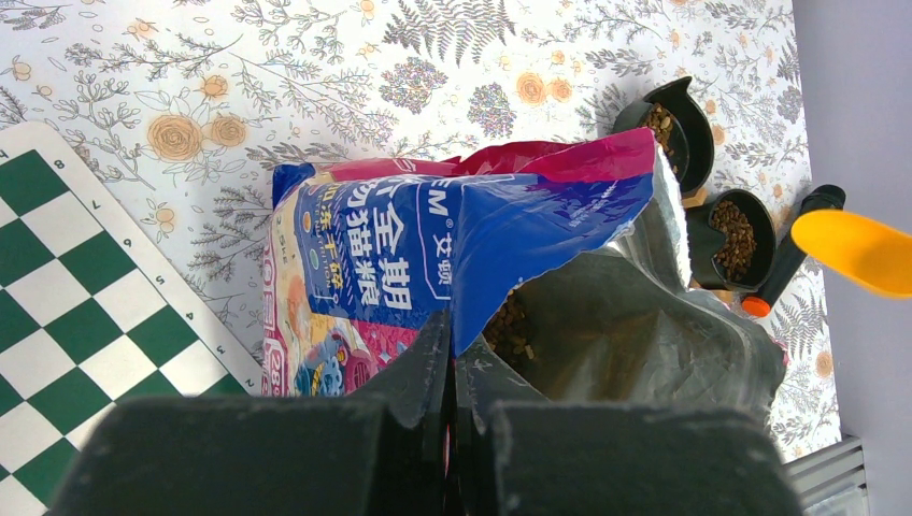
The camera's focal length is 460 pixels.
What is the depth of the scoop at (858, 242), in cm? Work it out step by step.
Actual size: about 5.9 cm
Opposite edges: (845, 276), (869, 219)
Size in pixels = sqrt((869 - 845)^2 + (276 - 219)^2) = 62 px
Distance = focal length * actual size / size in pixels = 460 * 5.9 / 62 = 43.8 cm
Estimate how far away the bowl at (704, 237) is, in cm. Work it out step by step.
Actual size: about 12.6 cm
Opposite edges: (727, 191), (737, 290)
Size in pixels = sqrt((737 - 727)^2 + (290 - 191)^2) = 100 px
Distance = focal length * actual size / size in pixels = 460 * 12.6 / 100 = 58.0 cm
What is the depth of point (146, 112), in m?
0.38
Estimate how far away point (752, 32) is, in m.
0.68
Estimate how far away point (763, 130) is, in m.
0.68
